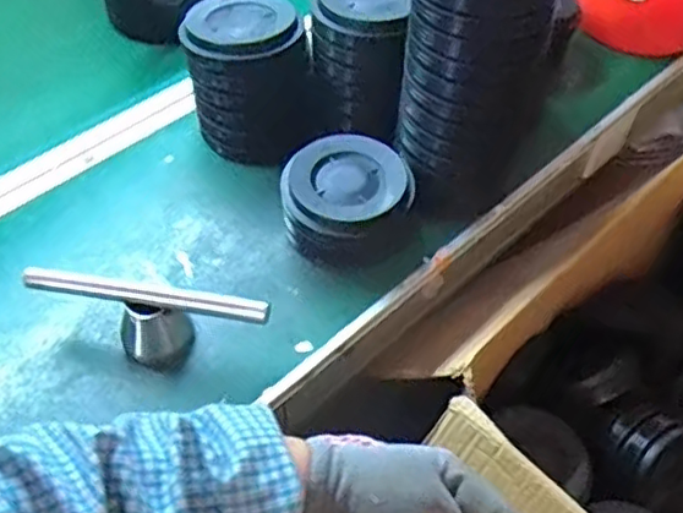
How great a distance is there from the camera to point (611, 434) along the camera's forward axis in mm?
755

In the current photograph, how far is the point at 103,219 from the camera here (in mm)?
743

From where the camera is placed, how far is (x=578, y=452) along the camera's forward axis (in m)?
0.76

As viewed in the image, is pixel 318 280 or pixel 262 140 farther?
pixel 262 140

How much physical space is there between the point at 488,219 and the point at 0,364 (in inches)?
18.65

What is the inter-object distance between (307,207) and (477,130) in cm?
17.7

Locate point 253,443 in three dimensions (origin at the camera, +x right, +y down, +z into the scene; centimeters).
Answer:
(-4.4, 9.4, 37.4)

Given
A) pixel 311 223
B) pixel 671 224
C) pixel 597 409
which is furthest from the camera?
pixel 671 224

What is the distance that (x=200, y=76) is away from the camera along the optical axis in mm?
759

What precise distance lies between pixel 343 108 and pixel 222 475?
0.52 metres

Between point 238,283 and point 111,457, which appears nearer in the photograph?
point 111,457

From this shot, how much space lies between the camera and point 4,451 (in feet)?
1.09

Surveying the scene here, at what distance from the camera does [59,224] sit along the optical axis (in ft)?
2.42

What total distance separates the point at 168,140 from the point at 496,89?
0.36 m

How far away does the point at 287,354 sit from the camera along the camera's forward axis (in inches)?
25.58

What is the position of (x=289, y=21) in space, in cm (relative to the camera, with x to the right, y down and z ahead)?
(-5.2, -23.5, 75.2)

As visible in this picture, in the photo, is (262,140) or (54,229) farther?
(262,140)

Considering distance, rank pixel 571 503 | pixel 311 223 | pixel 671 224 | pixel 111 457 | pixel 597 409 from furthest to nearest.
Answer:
pixel 671 224
pixel 597 409
pixel 311 223
pixel 571 503
pixel 111 457

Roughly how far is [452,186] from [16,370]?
42.2 centimetres

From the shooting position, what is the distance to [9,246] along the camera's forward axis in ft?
2.34

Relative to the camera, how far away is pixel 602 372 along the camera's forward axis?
0.78 m

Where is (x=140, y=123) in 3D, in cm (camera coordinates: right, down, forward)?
(-22.0, -14.6, 82.3)

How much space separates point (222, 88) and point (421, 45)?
214mm
